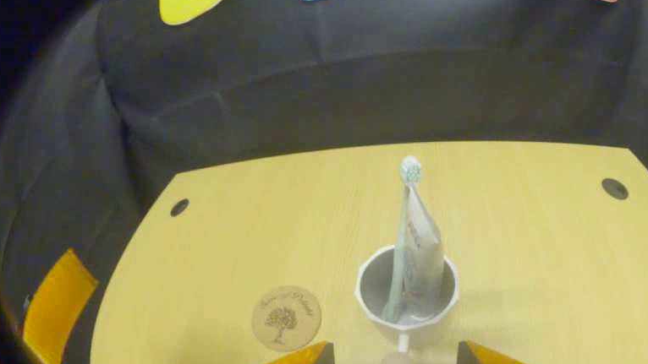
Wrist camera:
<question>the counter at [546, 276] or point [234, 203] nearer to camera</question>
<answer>The counter at [546, 276]</answer>
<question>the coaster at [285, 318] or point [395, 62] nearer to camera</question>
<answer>The coaster at [285, 318]</answer>
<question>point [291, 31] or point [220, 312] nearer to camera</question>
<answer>Point [220, 312]</answer>
